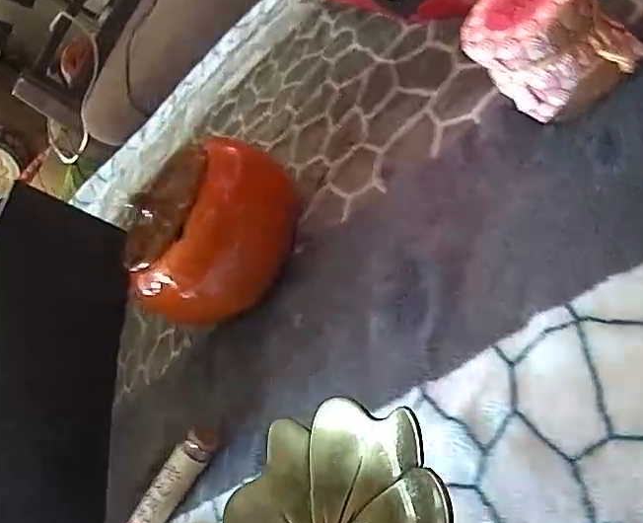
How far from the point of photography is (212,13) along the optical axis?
101.8 cm

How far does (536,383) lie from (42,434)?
12.01 inches

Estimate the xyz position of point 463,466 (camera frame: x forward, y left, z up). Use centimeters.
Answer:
(16.2, -4.0, -5.7)

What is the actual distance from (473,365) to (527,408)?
25mm

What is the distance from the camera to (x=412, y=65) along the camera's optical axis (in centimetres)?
28.2

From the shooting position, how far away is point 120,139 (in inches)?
49.00

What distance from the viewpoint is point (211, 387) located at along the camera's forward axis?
0.29 m

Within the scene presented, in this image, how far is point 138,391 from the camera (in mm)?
364

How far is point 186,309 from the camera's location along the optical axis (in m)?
0.27

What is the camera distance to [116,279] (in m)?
0.45

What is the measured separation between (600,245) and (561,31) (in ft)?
0.22

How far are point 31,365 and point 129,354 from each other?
0.07 m

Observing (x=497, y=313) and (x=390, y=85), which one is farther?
(x=390, y=85)

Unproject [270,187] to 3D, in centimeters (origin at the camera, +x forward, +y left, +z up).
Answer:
(26.7, 2.3, 3.3)

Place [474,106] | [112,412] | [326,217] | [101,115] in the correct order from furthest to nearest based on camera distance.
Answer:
[101,115]
[112,412]
[326,217]
[474,106]

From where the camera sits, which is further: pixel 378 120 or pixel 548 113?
pixel 378 120

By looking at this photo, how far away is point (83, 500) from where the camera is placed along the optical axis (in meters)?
0.34

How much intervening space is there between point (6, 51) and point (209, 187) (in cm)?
191.3

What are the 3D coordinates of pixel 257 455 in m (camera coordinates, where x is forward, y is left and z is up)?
(0.239, 0.027, -0.077)

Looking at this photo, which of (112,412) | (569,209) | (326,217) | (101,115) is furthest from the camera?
(101,115)

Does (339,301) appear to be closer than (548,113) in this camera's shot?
No

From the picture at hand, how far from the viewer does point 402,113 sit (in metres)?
0.27

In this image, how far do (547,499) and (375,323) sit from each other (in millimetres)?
97
